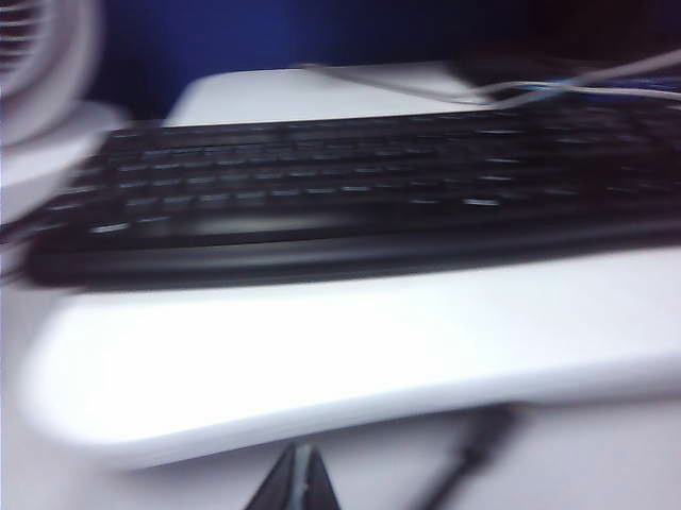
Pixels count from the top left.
1. distance camera the surface at (470, 306)
A: 44.0 cm B: 22.2 cm
B
2. Distance of the surface at (102, 272) from the lens?
A: 23.4 cm B: 14.8 cm
A
3. Judging from the image, how far is the surface at (97, 111) from the surface at (241, 250)?
A: 33.2 cm B: 15.8 cm C: 22.9 cm
A
